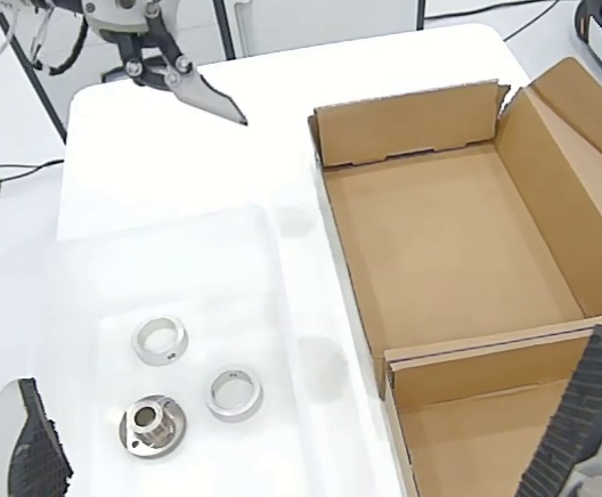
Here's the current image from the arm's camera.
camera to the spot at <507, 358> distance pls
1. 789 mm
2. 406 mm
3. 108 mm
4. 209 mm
2.
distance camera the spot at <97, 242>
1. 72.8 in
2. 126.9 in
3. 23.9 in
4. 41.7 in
3.
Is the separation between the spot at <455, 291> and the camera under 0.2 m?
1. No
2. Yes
1.
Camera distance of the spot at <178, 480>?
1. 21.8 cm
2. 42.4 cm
2.
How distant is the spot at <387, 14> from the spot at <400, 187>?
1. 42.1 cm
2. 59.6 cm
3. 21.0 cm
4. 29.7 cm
2.
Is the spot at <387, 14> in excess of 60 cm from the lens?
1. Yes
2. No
1.
